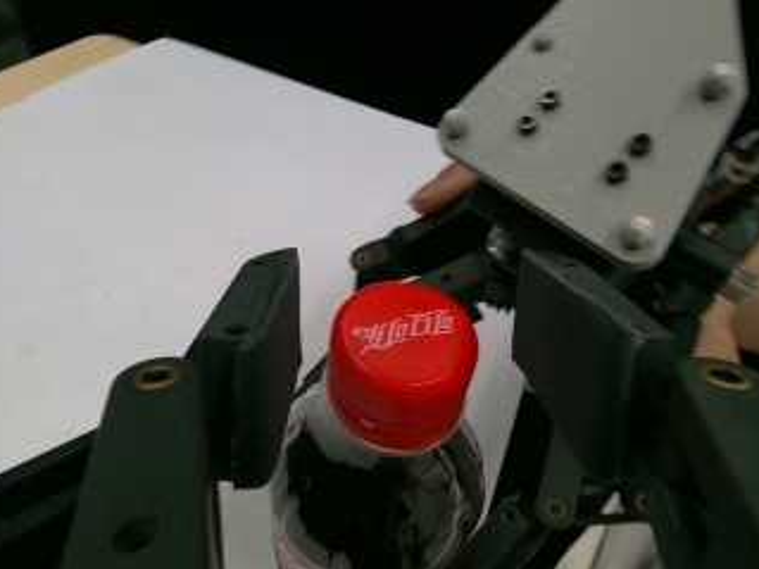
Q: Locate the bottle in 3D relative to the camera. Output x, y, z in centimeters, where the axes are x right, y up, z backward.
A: (0.1, -4.6, -12.1)
